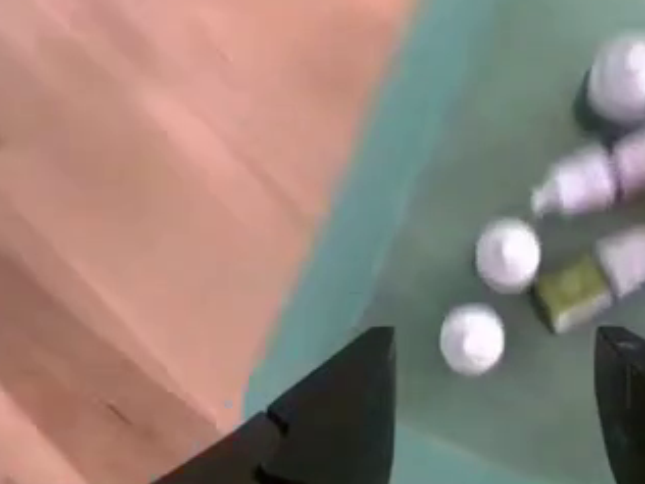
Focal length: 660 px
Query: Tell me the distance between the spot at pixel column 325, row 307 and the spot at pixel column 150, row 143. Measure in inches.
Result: 3.2
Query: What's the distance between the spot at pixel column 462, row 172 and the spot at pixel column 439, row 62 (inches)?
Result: 1.5
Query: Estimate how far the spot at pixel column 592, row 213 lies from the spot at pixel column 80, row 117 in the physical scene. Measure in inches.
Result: 6.9
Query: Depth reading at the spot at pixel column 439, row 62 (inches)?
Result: 8.7
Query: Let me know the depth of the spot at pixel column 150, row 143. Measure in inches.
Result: 9.3
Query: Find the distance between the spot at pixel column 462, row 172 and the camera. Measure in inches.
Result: 8.5
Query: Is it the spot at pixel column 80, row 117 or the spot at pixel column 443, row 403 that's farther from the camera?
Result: spot at pixel column 80, row 117
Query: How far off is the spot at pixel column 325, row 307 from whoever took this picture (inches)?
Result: 8.7
